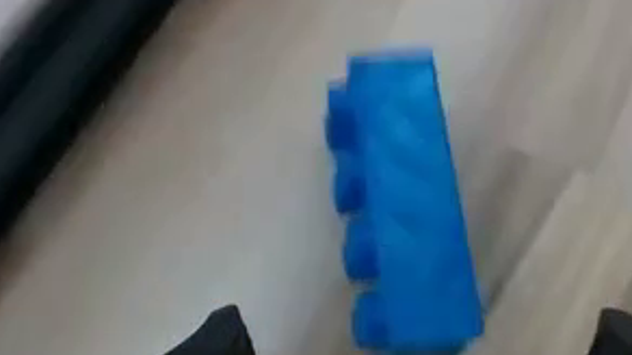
Between point (418,338) and point (189,323), the one more in the foreground is point (418,338).
From the lens, point (70,224) is about 171 mm away.
The picture puts point (174,288) at a depth of 167 mm.
The z-distance from the camera to point (98,29) is 170 mm.
Along the camera's viewing axis, point (260,133) is 181 mm out.
Seen from the camera, point (200,319) lies at a depth of 165 mm.
